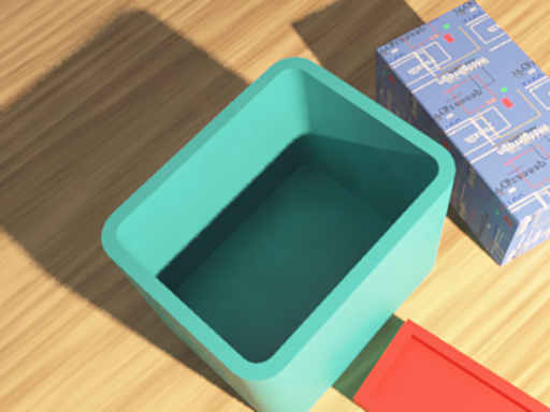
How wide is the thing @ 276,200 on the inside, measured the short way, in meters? 0.101
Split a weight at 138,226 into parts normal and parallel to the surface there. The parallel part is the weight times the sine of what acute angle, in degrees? 90
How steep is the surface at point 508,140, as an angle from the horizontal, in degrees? 0
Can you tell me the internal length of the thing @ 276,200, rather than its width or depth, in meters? 0.132
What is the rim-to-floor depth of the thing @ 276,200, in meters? 0.102
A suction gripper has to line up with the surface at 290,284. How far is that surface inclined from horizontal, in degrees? 0
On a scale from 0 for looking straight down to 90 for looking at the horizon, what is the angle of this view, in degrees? 28
